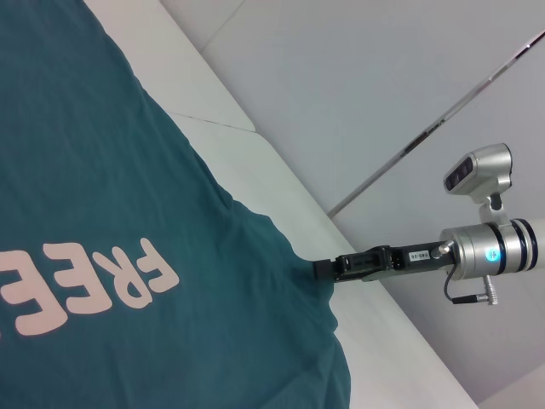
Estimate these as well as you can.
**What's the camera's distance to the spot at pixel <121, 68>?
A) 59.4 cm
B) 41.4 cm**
A)

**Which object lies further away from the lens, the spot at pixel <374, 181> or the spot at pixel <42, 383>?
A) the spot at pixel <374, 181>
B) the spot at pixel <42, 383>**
A)

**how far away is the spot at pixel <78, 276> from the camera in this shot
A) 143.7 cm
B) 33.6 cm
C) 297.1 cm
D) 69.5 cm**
B)

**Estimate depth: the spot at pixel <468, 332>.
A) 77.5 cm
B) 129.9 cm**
A)

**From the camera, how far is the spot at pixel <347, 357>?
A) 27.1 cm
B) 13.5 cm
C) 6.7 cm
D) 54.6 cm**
D)

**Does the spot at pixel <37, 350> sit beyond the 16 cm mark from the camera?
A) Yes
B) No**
A)

